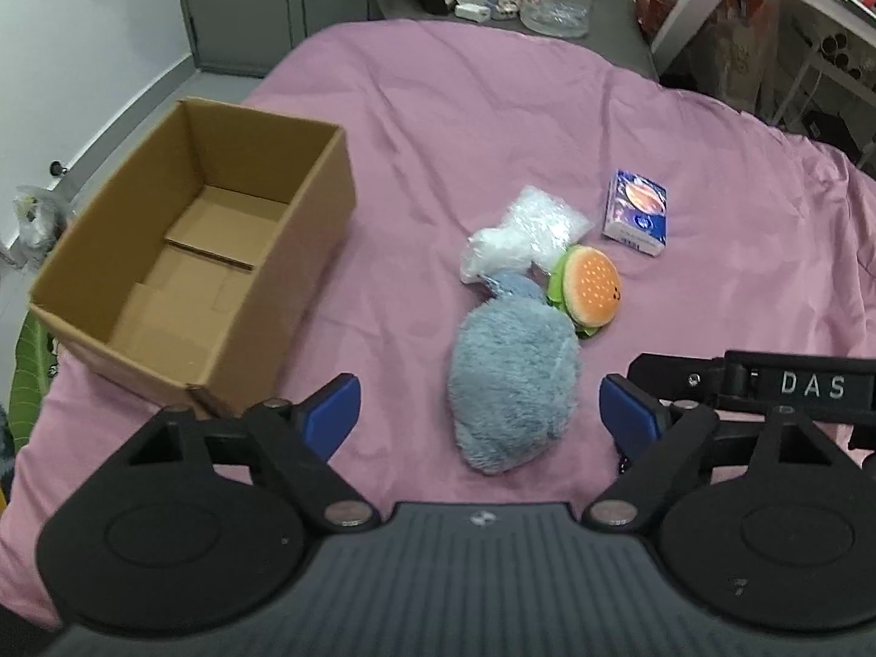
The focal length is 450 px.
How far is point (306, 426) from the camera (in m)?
0.100
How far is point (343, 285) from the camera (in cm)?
30.8
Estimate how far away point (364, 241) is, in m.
0.332
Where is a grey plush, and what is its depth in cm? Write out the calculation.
Pixel: (515, 365)
Opposite edges: (450, 369), (577, 380)
Size in pixels = sqrt((577 - 450)^2 + (380 - 369)^2) = 127 px
Real size: about 6.5 cm
Depth = focal length * real size / size in pixels = 450 * 6.5 / 127 = 23.0 cm
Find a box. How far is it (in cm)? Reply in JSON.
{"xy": [637, 200], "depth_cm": 35.7}
